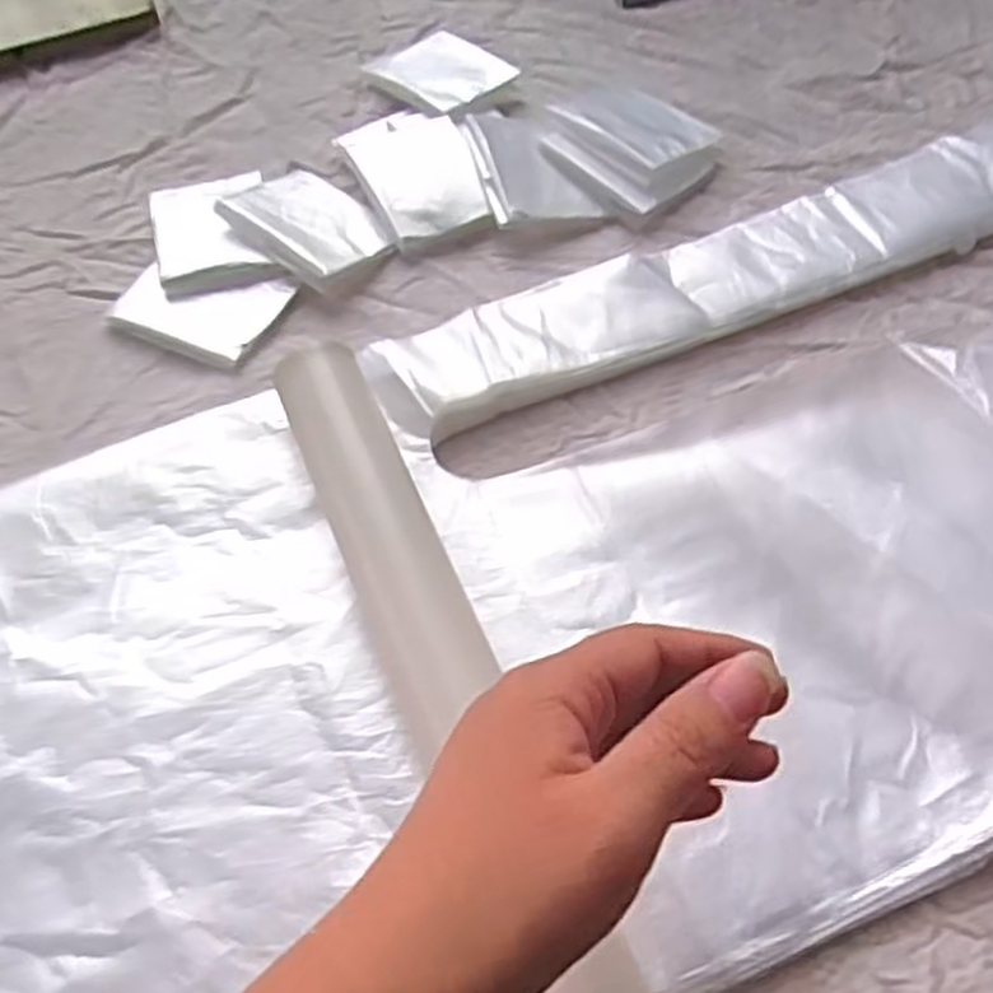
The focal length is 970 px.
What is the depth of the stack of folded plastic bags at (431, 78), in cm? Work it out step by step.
Endpoints: (362, 67), (519, 74)
Physical size ≈ 9.6 cm
Size in pixels = √((519 − 362)² + (74 − 67)²) = 157 px
Depth = focal length × physical size / size in pixels = 970 × 9.6 / 157 = 59.3 cm
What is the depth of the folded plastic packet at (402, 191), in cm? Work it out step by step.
Endpoints: (388, 116), (442, 239)
Physical size ≈ 7.4 cm
Size in pixels = √((442 − 388)² + (239 − 116)²) = 134 px
Depth = focal length × physical size / size in pixels = 970 × 7.4 / 134 = 53.6 cm
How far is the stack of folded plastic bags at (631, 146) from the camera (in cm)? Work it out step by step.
Endpoints: (539, 137), (722, 137)
Physical size ≈ 10.2 cm
Size in pixels = 722 − 539 = 183 px
Depth = focal length × physical size / size in pixels = 970 × 10.2 / 183 = 54.1 cm
